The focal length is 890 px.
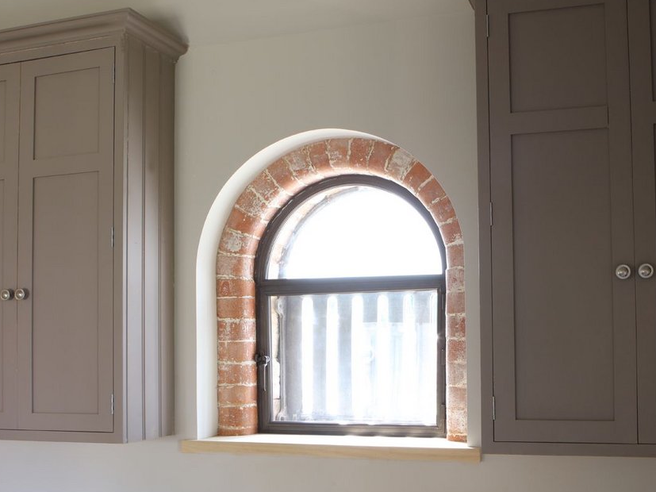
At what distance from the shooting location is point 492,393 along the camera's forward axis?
249 centimetres

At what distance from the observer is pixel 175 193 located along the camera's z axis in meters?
3.32

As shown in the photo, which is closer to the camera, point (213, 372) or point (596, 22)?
point (596, 22)

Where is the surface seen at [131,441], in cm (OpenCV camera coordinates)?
(-66, 66, 299)

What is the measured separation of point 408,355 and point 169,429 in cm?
91

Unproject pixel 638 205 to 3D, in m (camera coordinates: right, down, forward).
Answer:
(0.85, -0.11, 2.42)

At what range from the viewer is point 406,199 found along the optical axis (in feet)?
10.7

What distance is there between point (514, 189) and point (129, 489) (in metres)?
1.83

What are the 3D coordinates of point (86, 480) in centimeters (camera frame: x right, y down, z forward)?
(-91, 89, 337)

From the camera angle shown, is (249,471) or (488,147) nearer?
(488,147)

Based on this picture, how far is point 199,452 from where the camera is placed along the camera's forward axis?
319 centimetres

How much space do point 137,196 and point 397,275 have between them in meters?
0.98

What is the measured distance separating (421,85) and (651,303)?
43.4 inches

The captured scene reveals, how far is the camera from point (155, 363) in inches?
124

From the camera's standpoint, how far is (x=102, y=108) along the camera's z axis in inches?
119

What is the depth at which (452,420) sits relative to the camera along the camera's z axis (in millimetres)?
3017

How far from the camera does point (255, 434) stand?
3.36 m

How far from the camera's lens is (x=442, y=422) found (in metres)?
3.15

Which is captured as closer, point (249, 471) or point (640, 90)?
point (640, 90)

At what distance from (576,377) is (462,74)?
3.65 feet

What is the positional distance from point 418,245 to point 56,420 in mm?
1410
